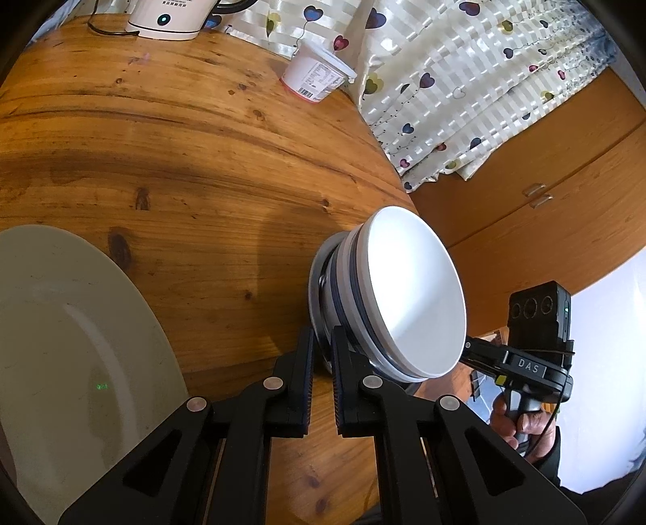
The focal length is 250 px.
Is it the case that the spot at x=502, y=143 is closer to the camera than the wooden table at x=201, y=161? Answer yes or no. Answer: No
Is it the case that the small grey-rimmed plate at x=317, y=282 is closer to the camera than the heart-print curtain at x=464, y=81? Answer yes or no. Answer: Yes
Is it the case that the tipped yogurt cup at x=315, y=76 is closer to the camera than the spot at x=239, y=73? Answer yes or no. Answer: No
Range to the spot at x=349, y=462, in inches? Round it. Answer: 6 in
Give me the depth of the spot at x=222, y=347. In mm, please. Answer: 128 mm
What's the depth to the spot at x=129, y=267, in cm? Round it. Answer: 11 cm
